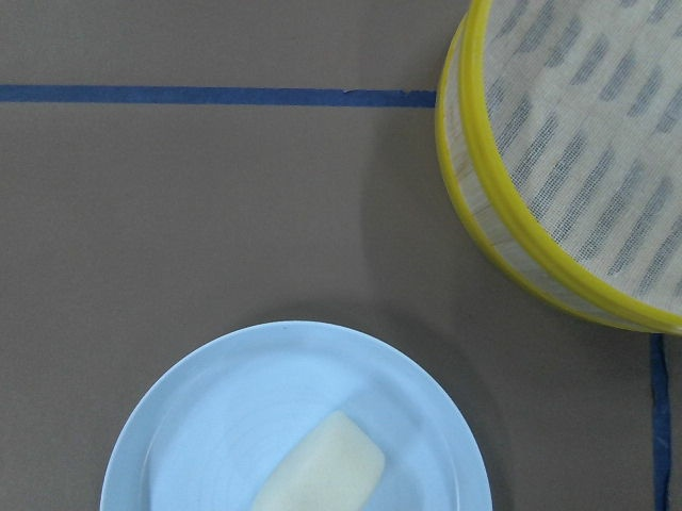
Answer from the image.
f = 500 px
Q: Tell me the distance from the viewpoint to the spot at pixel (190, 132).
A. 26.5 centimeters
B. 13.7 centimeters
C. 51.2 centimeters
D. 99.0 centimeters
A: A
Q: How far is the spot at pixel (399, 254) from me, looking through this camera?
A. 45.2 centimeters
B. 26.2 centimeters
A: B
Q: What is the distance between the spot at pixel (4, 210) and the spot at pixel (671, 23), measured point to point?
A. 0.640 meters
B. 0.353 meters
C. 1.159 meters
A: B
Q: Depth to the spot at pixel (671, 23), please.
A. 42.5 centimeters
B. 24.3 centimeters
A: B
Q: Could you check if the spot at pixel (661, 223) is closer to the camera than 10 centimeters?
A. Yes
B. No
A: B
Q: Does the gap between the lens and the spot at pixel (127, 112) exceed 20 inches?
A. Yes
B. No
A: B
